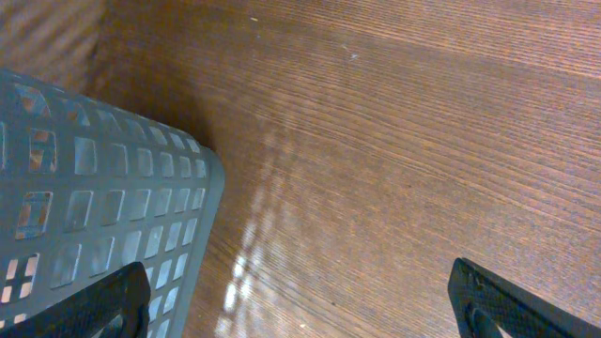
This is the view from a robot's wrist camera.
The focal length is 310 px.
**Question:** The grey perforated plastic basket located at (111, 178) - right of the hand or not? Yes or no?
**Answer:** no

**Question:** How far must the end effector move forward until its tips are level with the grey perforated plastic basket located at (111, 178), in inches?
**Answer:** 4.1

